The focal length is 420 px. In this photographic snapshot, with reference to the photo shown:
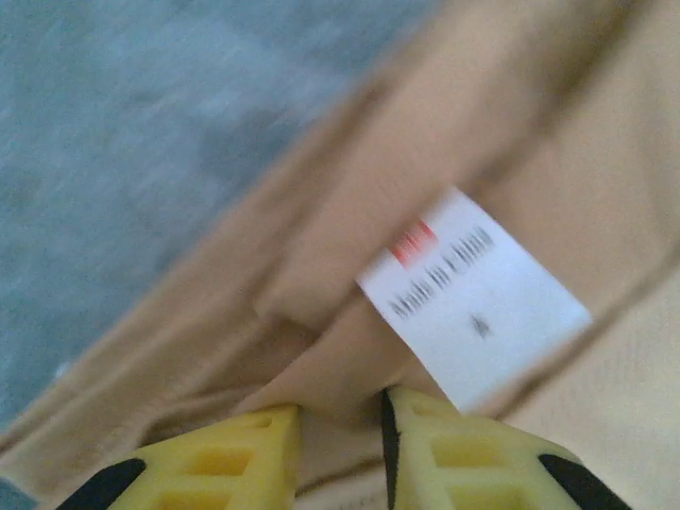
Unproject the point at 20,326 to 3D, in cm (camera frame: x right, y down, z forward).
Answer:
(-7.1, 1.6, 9.3)

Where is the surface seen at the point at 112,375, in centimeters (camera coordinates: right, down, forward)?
(-5.0, 2.7, 9.3)

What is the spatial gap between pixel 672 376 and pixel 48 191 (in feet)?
0.54

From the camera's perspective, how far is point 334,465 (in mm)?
105

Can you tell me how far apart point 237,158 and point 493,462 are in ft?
0.25

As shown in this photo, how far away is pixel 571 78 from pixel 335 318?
7.9 centimetres

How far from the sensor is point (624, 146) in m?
0.10

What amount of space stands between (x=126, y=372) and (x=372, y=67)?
0.09 m

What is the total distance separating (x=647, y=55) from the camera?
97 mm

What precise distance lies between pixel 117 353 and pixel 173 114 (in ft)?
0.18

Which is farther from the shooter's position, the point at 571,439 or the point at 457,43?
the point at 571,439

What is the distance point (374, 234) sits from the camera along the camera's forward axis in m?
0.09

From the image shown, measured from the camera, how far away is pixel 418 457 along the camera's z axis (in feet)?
0.21

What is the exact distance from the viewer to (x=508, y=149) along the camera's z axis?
9.7cm

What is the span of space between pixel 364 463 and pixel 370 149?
7.8 centimetres

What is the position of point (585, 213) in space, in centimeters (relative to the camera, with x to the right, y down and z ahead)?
(6.4, -1.1, 10.5)

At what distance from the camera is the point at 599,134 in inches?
3.96

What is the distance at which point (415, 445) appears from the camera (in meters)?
0.07

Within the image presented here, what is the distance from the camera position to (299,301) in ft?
0.30

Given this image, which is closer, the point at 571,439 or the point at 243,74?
the point at 243,74
